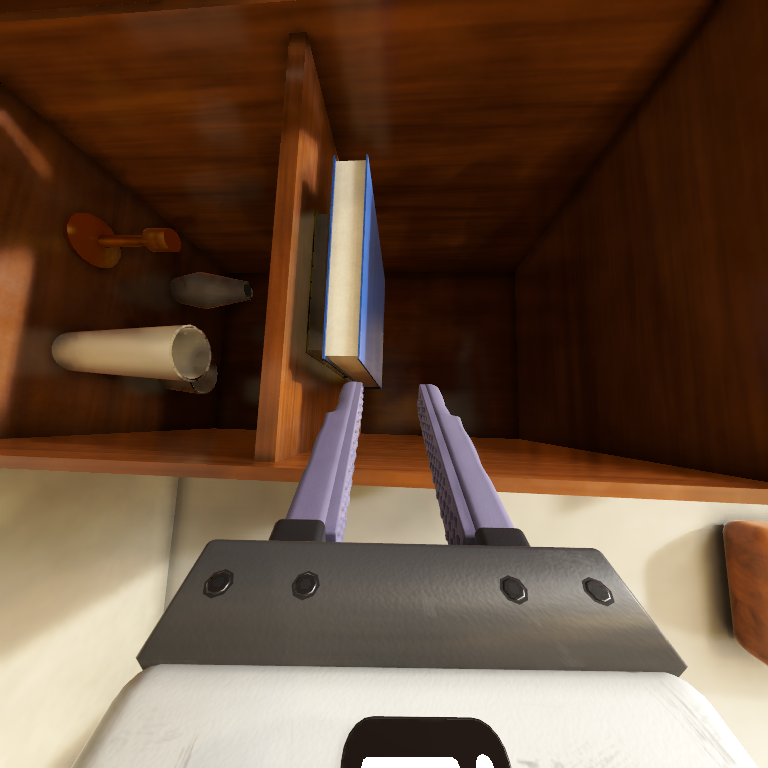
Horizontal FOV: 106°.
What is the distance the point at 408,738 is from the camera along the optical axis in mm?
34

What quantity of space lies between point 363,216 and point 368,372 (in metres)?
0.14

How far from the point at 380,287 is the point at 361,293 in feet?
0.57

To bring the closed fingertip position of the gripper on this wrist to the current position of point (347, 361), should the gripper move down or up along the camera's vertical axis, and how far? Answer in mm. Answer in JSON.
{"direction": "up", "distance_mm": 27}

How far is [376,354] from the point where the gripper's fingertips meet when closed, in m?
0.20

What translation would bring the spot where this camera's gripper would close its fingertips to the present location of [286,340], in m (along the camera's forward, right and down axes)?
(0.062, -0.082, -0.042)

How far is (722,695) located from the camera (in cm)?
54.3

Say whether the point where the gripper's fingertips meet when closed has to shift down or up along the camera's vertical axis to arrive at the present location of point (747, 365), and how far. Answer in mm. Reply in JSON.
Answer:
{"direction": "up", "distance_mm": 21}

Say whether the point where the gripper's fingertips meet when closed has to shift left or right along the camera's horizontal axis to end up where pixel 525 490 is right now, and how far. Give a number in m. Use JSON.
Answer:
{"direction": "right", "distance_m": 0.086}

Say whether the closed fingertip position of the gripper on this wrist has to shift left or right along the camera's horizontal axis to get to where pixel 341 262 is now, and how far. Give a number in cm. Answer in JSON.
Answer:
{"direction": "left", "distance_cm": 3.9}

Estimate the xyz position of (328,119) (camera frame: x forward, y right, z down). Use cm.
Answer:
(33.5, -6.5, -31.0)

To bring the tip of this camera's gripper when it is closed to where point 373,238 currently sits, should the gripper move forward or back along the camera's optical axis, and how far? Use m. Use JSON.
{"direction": "forward", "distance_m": 0.131}

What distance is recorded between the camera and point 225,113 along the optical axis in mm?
332

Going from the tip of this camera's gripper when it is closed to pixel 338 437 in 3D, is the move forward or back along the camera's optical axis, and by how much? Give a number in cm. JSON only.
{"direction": "back", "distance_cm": 5.8}

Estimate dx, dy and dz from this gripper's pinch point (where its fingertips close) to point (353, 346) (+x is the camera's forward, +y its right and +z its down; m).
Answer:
(0.061, -0.028, -0.037)

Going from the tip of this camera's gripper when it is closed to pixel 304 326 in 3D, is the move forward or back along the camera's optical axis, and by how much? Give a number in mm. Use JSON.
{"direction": "forward", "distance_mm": 102}

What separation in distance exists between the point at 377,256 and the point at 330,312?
150 mm

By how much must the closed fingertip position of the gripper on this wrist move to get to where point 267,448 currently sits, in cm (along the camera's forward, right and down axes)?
(4.7, -9.2, 4.2)

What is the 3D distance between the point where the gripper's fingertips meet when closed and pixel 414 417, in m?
0.48

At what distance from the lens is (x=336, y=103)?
318mm
